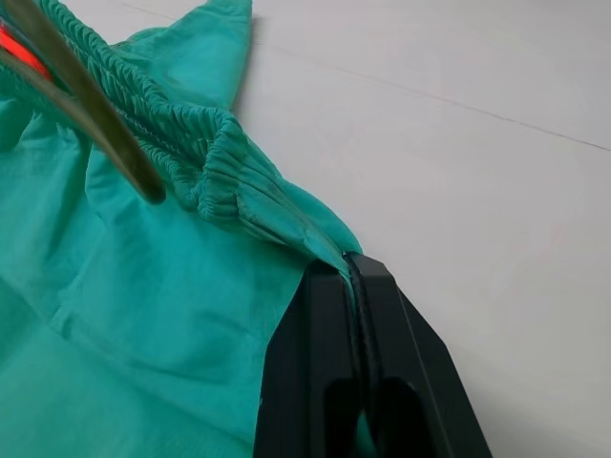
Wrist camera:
Give me the depth of the point at (390, 93). Use mm. Leave out the unit.

282

Which one is closer up, the point at (84, 153) or the point at (218, 80)?

point at (84, 153)

How much further away from here is the point at (267, 16) than the point at (71, 425) (mm)? Leave out the unit.

235

Need depth of the point at (119, 422) from the camera. Use mm. Leave out the unit.

113

how about the point at (245, 218), is it farther than 60 mm from the camera
Write 1 for yes and 0 for no.

1

Q: distance between the point at (267, 16) and the point at (218, 80) (mm)? Leave out the unit.

131

